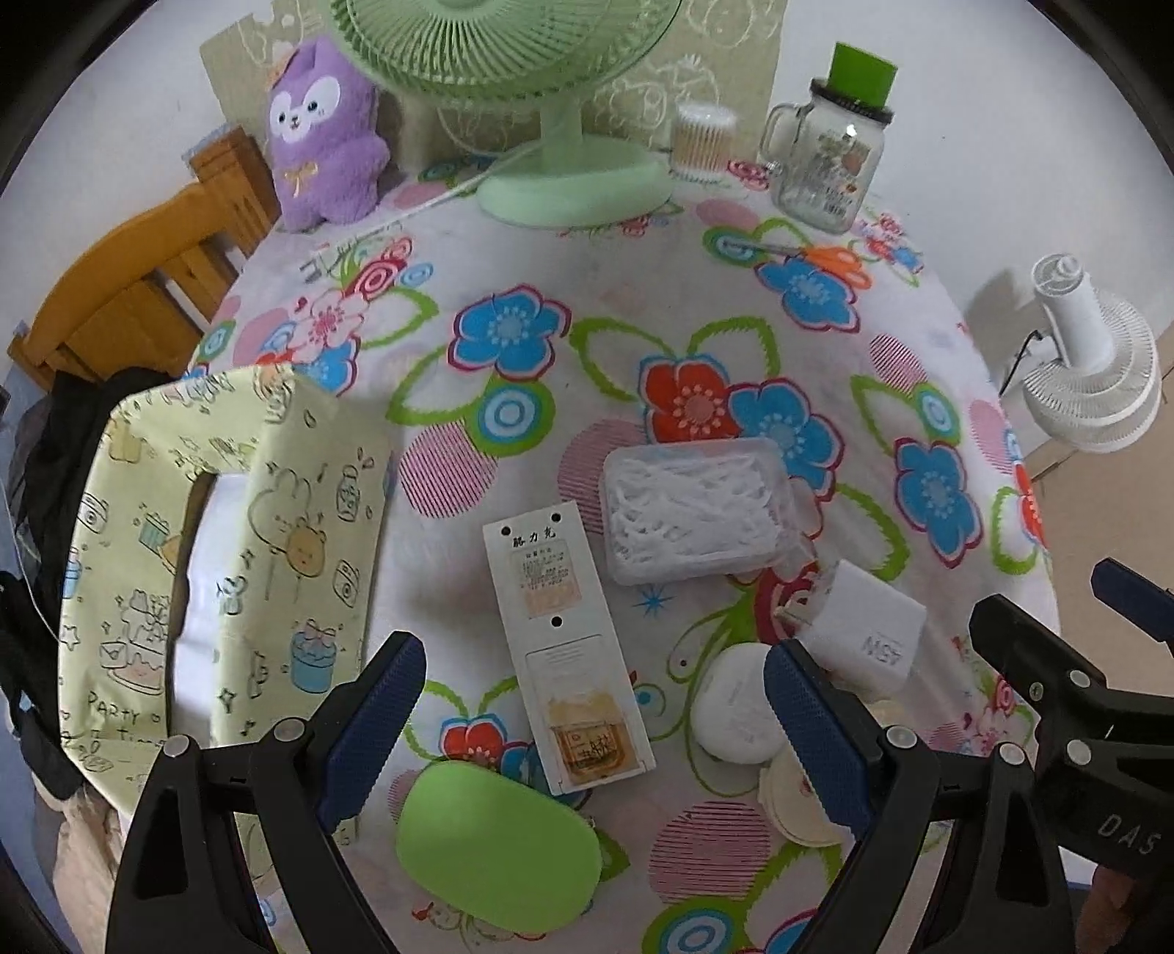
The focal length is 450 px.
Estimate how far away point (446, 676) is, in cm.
19.1
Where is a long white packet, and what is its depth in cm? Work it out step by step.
Location: (566, 654)
Opposite edges: (513, 664), (616, 633)
Size in pixels = sqrt((616 - 513)^2 + (664 - 633)^2) = 108 px
Real size ≈ 4.4 cm
Depth = focal length * real size / size in pixels = 450 * 4.4 / 108 = 18.3 cm
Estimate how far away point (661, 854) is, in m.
0.160
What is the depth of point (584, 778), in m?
0.157
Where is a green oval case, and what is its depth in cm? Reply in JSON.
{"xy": [496, 845], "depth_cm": 15.1}
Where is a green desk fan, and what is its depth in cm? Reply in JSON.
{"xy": [558, 133], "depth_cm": 27.1}
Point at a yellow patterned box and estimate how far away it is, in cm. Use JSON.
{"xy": [221, 544], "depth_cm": 20.4}
